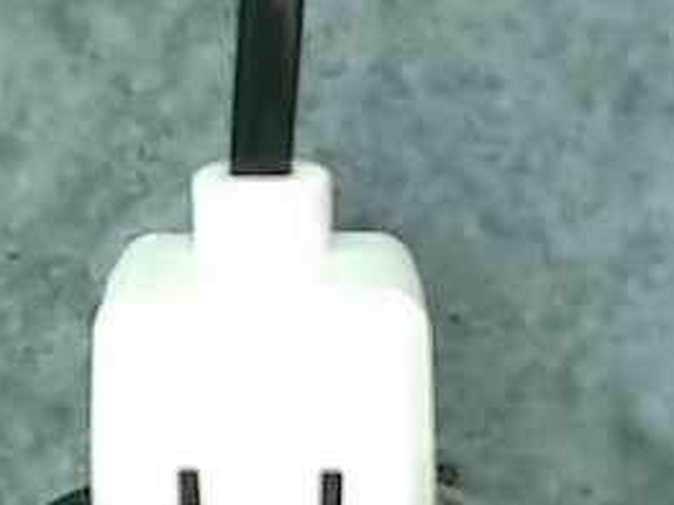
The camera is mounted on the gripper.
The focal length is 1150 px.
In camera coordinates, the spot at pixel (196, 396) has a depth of 10.1 centimetres.
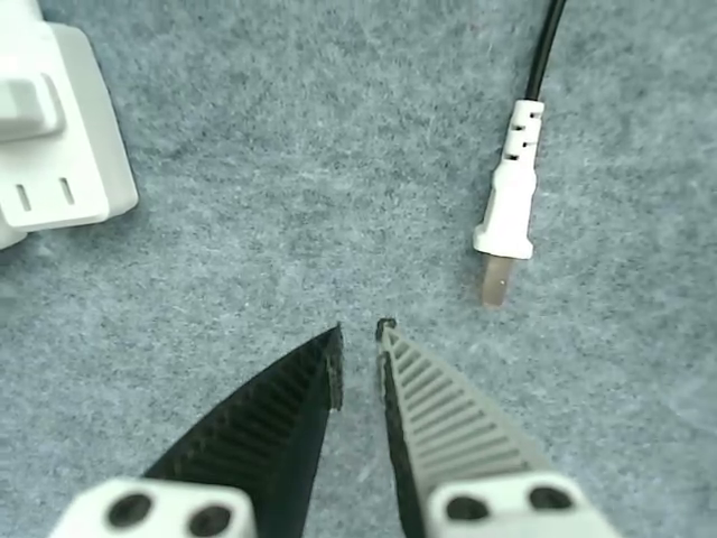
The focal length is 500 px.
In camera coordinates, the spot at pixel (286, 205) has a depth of 14.7 centimetres.
